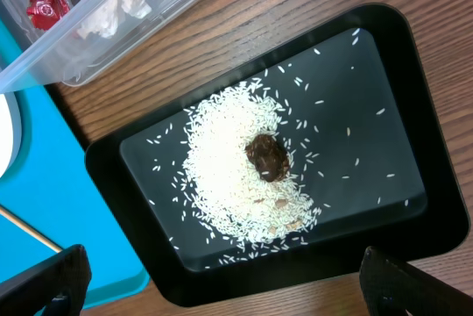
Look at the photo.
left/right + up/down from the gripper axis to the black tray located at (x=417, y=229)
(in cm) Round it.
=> right 16 cm, then down 8 cm
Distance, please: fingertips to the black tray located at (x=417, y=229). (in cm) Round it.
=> about 22 cm
